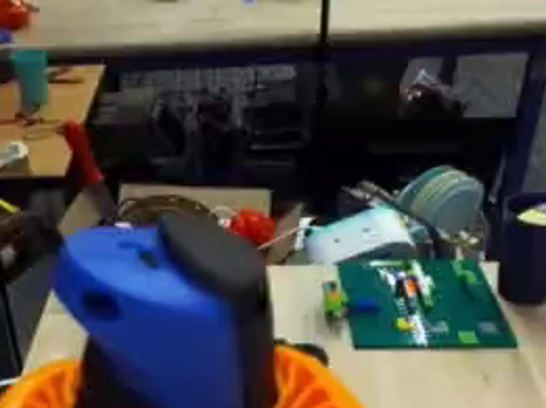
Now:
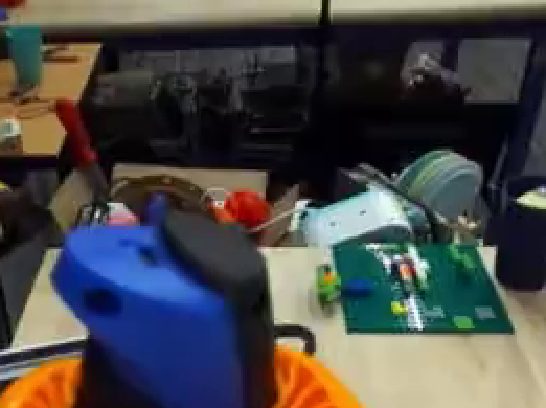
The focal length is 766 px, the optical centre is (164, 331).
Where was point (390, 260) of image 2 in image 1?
[394, 277]
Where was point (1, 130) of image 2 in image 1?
[8, 152]
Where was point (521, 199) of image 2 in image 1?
[523, 216]
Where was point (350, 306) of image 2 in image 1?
[356, 323]
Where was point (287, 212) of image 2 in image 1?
[292, 230]
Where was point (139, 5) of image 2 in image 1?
[140, 26]
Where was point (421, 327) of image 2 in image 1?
[426, 342]
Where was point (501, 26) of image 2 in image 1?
[497, 41]
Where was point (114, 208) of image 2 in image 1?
[120, 226]
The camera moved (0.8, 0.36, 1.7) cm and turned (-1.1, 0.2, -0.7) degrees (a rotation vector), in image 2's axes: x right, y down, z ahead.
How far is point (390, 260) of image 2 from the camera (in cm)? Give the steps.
Same point in image 1: (394, 277)
Lens distortion: small
With the camera's turn undone = (394, 277) rotated by (1.1, -0.2, 0.7) degrees = (392, 265)
Disparity in y = 265 - 260 = 5 px, too small to triangulate
Depth ≈ 88.2 cm
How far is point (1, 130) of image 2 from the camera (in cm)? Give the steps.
Same point in image 1: (8, 152)
Lens distortion: small
With the camera's turn undone = (8, 152) rotated by (1.1, -0.2, 0.7) degrees = (7, 134)
Disparity in x = 7 - 1 = 6 px, too small to triangulate
Depth ≈ 148.9 cm
